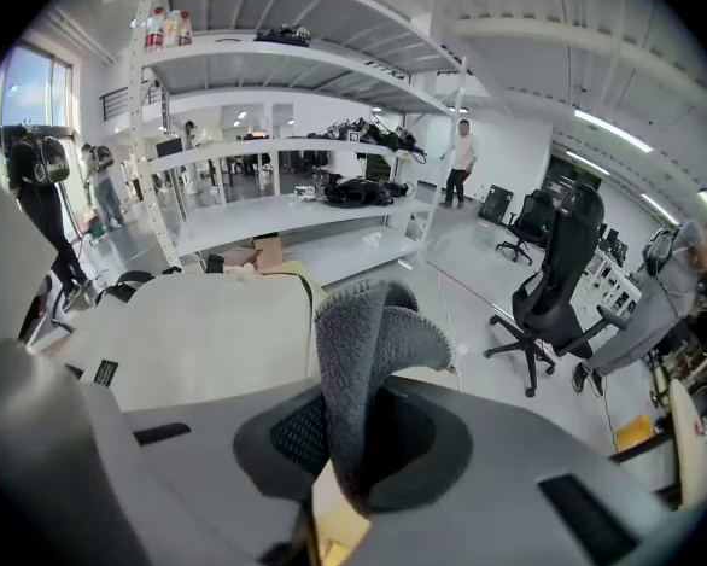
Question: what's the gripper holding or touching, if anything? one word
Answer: cloth

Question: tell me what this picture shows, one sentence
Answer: A wide-angle wrist-camera view of a bright indoor workspace with white metal shelving, black office chairs and several people standing around.

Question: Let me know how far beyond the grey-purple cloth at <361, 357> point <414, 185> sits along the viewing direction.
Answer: about 1.74m

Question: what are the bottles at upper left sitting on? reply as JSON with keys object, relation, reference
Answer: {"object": "bottles", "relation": "on", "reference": "metal shelf"}

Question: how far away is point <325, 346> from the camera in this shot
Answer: about 0.08m

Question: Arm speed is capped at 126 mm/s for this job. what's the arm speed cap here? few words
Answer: 126 mm/s

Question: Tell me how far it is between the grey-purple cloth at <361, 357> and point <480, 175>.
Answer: about 5.40m

